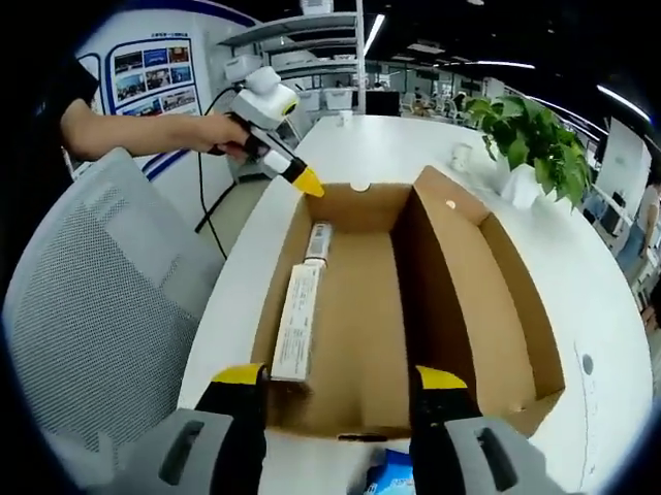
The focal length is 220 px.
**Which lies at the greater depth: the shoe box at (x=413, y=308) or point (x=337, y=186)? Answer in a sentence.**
Of the pair the shoe box at (x=413, y=308) and point (x=337, y=186), the one farther out is point (x=337, y=186).

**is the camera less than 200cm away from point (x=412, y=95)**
No.

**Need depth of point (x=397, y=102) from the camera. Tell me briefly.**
The z-distance from the camera to point (x=397, y=102) is 206.6cm.

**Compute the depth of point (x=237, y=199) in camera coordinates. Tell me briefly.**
Point (x=237, y=199) is at a depth of 201.0cm.

